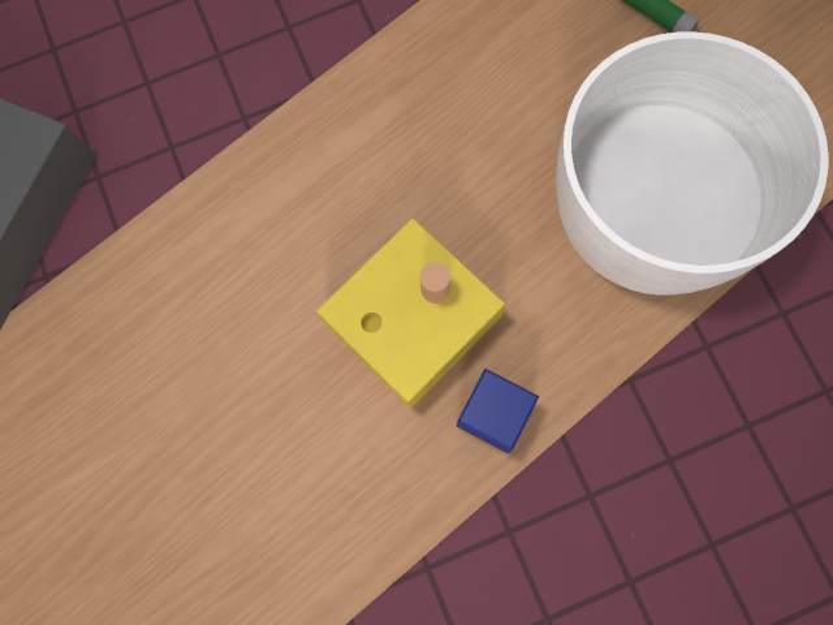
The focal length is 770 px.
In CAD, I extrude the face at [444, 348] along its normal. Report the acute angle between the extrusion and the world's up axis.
0 degrees

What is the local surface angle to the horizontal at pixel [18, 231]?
90 degrees

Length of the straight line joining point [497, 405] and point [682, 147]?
0.179m

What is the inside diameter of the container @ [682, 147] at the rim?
0.114m

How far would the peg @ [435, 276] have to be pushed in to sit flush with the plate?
0.023m

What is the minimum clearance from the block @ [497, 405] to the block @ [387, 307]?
0.015m

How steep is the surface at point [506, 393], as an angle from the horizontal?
0 degrees

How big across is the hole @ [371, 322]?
0.010m

